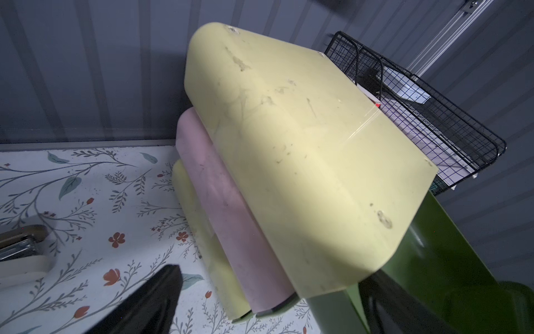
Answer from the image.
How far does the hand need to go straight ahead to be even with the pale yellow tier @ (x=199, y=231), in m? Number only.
0.105

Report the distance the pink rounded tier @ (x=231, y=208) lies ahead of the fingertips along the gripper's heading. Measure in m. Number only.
0.066

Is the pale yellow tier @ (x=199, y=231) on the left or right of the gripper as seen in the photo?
left

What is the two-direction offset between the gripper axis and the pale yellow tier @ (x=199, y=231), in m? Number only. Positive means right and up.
[-0.081, -0.079]

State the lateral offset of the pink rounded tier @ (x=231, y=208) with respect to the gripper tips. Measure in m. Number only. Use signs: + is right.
-0.030

